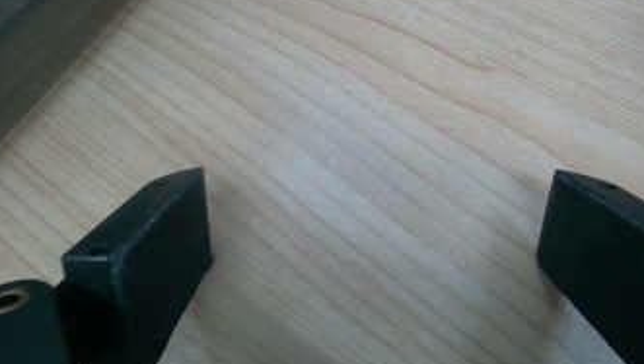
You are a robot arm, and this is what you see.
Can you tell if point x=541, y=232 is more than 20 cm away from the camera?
no
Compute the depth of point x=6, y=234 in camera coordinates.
about 10.7 cm
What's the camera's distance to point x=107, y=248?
about 6.1 cm
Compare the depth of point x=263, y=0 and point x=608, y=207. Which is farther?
point x=263, y=0
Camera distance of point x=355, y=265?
about 10.1 cm
